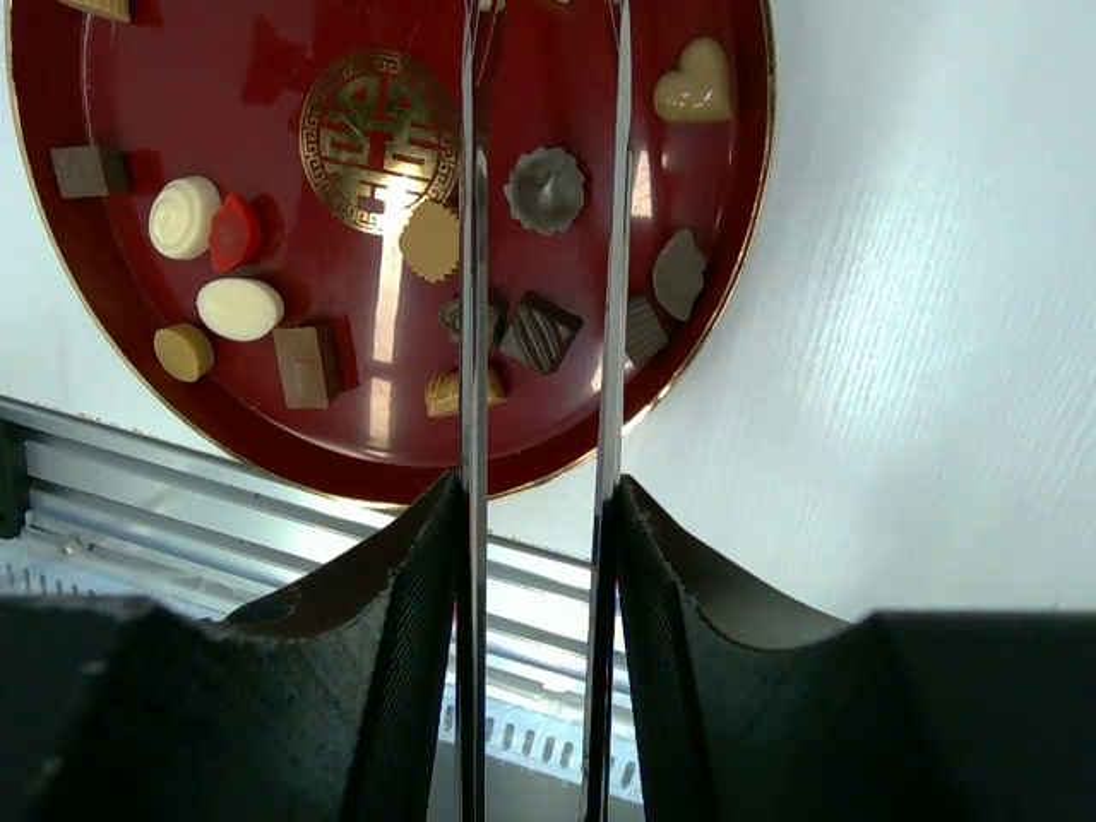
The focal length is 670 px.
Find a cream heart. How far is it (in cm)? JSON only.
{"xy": [694, 93], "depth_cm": 23.1}
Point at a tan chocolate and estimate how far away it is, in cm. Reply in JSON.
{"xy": [310, 381], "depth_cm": 29.0}
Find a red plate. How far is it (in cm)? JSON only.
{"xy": [199, 86], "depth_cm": 27.7}
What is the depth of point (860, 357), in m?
0.258
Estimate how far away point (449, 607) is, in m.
0.114
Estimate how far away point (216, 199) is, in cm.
28.8
